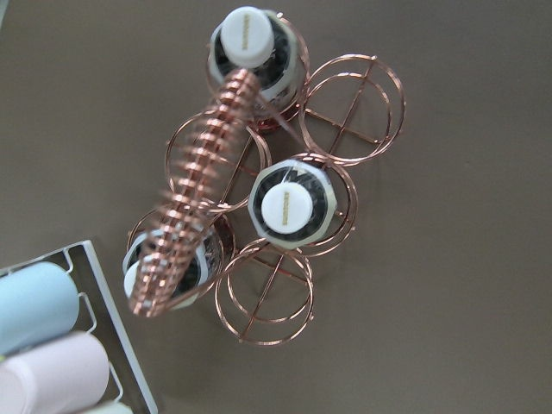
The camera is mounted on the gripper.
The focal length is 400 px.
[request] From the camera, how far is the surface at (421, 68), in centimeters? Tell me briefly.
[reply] 43.3cm, roughly.
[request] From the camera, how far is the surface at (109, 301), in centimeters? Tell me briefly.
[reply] 52.4cm, roughly.
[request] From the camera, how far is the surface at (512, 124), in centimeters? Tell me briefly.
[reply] 42.3cm, roughly.
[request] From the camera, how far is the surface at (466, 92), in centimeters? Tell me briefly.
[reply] 42.7cm, roughly.
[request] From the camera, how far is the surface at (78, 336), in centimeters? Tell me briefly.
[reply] 36.8cm, roughly.
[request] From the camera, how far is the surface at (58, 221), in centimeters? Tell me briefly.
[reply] 52.7cm, roughly.
